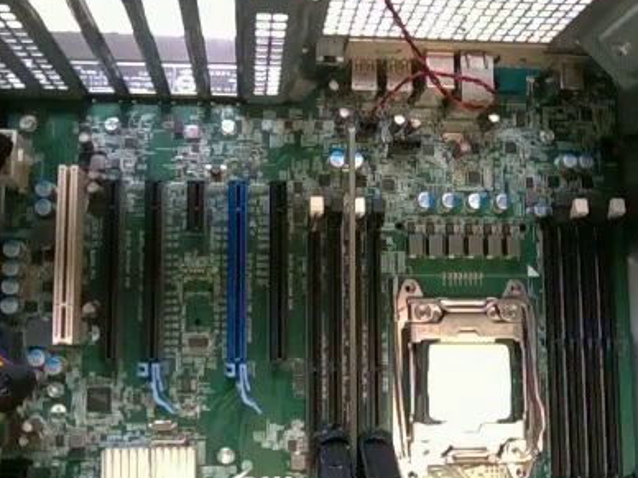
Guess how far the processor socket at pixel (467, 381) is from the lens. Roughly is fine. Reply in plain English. It's about 32 cm away.
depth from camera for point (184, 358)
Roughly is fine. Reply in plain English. It's roughly 32 cm from the lens.
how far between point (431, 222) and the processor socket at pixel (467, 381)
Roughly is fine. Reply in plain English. ~8 cm
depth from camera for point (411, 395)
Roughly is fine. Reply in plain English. Roughly 32 cm.
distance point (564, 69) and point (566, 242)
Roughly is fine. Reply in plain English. I'd say 9 cm.
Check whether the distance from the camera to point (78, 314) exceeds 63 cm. No
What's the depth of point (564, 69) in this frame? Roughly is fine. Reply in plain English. Its depth is about 34 cm.
